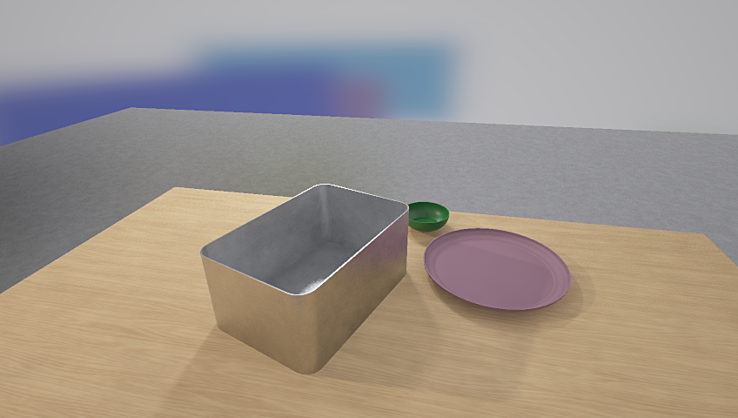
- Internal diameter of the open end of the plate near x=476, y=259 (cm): 24
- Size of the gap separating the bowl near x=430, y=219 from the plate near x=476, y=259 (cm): 2
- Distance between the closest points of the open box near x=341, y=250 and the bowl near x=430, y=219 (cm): 10
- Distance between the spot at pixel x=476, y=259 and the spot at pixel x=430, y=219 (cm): 17
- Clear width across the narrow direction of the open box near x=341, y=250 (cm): 19
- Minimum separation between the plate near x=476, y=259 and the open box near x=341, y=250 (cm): 3
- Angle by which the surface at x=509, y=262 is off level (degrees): 0
